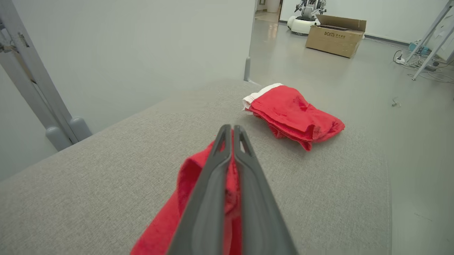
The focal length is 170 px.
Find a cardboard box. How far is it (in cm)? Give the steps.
Position in the image: (335, 37)
Endpoints: (311, 27), (361, 40)
Size in the image = √((361 - 311)² + (40 - 27)²) = 52 px
Physical size ≈ 63.8 cm
Distance from the camera = focal length × physical size / size in the image = 170 × 63.8 / 52 = 208.6 cm
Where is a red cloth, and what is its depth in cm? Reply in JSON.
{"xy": [298, 122], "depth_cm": 29.0}
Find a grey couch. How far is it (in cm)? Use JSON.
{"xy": [82, 201], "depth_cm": 20.6}
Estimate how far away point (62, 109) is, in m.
0.507
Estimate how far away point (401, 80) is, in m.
1.843
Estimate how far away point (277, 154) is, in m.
0.290
